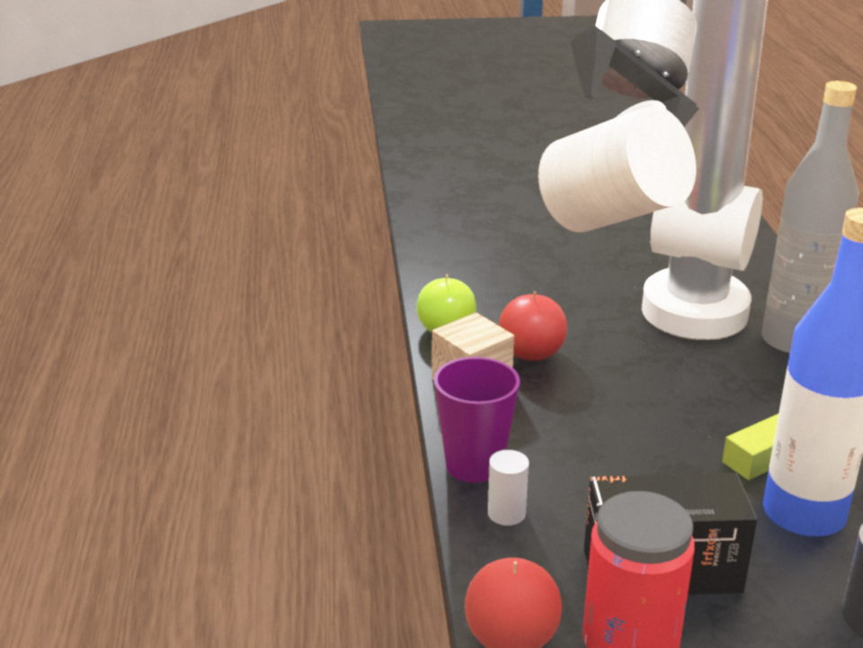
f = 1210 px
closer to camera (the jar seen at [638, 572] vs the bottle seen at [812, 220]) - the jar
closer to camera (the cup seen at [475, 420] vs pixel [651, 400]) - the cup seen at [475, 420]
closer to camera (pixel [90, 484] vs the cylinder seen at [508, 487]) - the cylinder seen at [508, 487]
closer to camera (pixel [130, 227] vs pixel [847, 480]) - pixel [847, 480]
